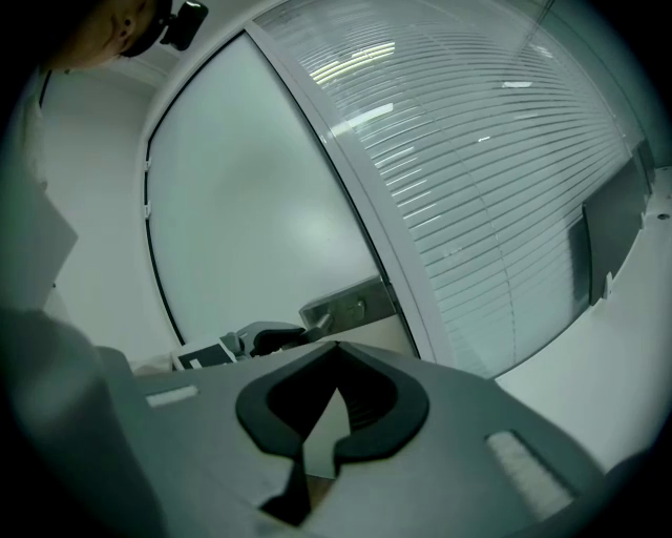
- The handle near <341, 308> is how far from the camera?
- Around 26.6 cm.
- Please tell me the depth of pixel <375, 321> as seen from the camera.
- Its depth is about 25.9 cm.
- Distance between pixel <321, 332> and the handle near <341, 308> please
- It's about 5.3 cm.
- What depth does the camera see pixel <202, 220> at?
- Close to 35.5 cm.
- Can you measure pixel <400, 291> to pixel <292, 165>?
- Roughly 29.8 cm.
